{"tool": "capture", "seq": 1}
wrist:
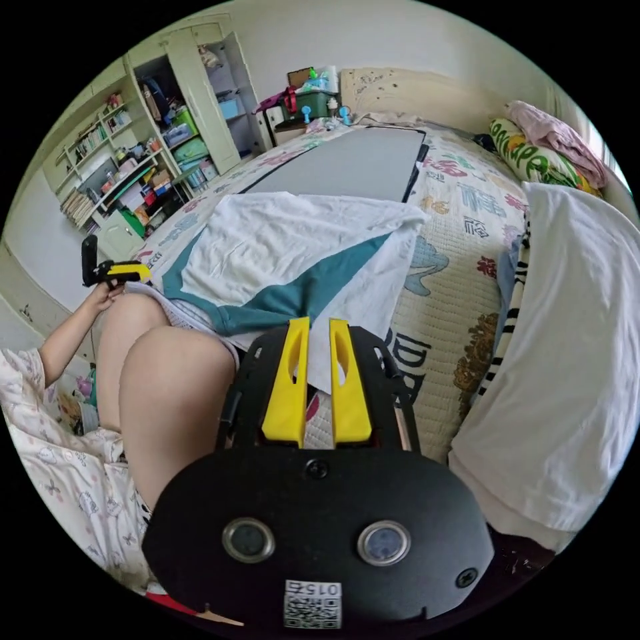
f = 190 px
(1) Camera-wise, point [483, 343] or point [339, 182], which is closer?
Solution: I'd say point [483, 343].
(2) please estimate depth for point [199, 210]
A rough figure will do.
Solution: Roughly 53 cm.
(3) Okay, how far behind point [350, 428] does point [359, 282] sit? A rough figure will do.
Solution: Around 18 cm, I think.
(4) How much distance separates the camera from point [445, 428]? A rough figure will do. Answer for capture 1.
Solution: Maybe 17 cm.
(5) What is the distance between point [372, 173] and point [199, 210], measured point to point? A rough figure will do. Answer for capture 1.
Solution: That's roughly 60 cm.
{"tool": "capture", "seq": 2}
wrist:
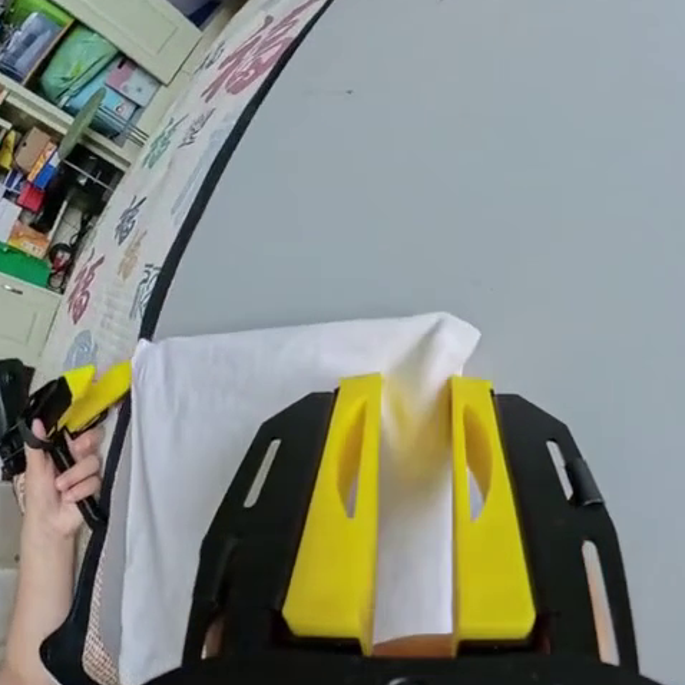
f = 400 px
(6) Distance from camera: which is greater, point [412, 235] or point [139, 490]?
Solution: Farther: point [139, 490]
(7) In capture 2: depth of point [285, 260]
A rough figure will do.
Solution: Roughly 27 cm from the viewpoint.
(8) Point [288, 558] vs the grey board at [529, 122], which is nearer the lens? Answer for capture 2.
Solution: Point [288, 558] is the nearer one.
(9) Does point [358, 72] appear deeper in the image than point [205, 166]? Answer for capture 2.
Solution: No.
